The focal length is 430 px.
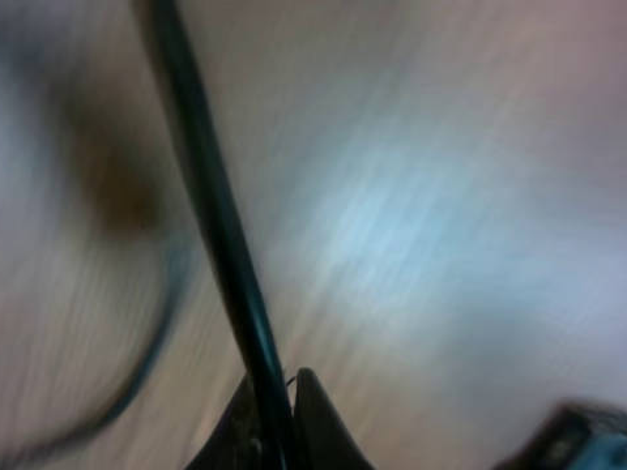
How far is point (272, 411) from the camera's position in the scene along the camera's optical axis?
0.071 m

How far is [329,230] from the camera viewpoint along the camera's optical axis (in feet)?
0.496

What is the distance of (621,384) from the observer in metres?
0.257

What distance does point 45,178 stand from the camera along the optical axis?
0.116m

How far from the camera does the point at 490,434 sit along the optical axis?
24.1 centimetres

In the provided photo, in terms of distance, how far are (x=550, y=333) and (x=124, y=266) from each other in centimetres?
20.0

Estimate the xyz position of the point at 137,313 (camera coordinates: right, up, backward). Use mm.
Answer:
(-61, -27, -143)

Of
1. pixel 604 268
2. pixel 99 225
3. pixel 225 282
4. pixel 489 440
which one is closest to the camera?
pixel 99 225

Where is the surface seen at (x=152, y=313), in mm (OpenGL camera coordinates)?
(-56, -28, -145)

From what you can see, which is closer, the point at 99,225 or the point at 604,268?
the point at 99,225

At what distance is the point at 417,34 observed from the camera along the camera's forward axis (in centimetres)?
13.1

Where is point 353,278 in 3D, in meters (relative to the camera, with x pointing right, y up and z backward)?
(0.015, -0.017, -0.164)

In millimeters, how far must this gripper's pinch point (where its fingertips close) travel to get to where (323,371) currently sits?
89

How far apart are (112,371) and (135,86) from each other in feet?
0.329

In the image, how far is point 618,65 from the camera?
0.519 feet

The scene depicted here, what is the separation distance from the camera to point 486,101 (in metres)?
0.148

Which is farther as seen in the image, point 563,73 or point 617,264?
point 617,264

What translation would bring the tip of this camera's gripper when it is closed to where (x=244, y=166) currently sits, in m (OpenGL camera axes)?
(-0.017, 0.056, -0.038)

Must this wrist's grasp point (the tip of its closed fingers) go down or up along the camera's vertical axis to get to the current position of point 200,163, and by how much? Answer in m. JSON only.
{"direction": "up", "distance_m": 0.056}

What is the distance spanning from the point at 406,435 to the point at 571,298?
0.105 metres

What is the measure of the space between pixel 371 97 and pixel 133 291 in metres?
0.101

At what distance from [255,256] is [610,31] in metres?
0.146

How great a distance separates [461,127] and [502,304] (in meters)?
0.089

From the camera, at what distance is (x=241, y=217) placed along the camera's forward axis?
0.139 meters

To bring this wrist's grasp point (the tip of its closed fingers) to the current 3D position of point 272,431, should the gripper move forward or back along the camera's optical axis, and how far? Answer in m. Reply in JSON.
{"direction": "back", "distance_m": 0.030}

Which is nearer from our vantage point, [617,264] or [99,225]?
[99,225]

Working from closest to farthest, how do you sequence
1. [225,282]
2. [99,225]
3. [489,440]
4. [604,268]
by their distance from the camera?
[99,225], [225,282], [604,268], [489,440]
